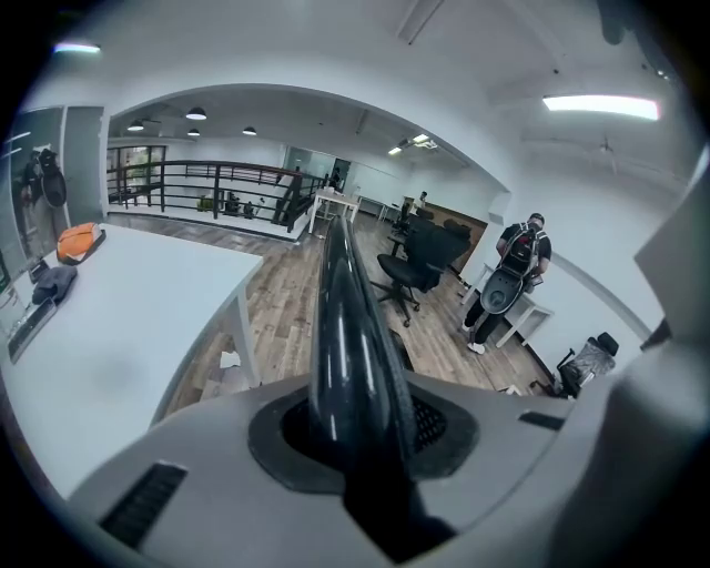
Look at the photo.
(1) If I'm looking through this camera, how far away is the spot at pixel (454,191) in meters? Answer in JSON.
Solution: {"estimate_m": 3.99}
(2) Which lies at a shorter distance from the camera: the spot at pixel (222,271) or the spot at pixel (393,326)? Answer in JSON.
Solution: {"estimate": "spot at pixel (222,271)"}
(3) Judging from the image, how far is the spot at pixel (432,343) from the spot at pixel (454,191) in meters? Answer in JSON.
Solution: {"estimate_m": 4.55}
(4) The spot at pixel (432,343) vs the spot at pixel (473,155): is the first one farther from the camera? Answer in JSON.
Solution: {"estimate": false}
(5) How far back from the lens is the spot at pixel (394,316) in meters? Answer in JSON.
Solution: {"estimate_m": 1.67}
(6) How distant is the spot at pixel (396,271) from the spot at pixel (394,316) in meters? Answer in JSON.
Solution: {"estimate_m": 0.49}
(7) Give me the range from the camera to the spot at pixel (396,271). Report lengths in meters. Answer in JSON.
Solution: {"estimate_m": 1.47}
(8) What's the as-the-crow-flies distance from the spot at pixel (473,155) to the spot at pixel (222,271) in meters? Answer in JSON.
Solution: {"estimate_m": 3.35}
